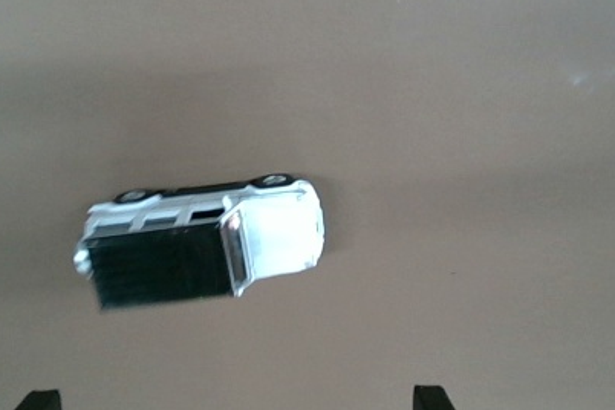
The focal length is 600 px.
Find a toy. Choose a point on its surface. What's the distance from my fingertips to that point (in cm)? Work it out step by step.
Where the fingertips would meet: at (241, 399), depth: about 16.4 cm
Toy: at (202, 248), depth: about 28.1 cm
Ahead = object depth - fingertip depth = 28.1 - 16.4 = 11.7 cm
Right of the fingertips: about -2.6 cm
Down from the fingertips: about -2.7 cm
Total distance = sqrt(ahead^2 + right^2 + down^2) = sqrt(11.7^2 + (-2.6)^2 + (-2.7)^2) = 12.3 cm
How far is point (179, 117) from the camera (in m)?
0.319
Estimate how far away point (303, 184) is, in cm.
31.2
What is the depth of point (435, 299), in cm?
36.1
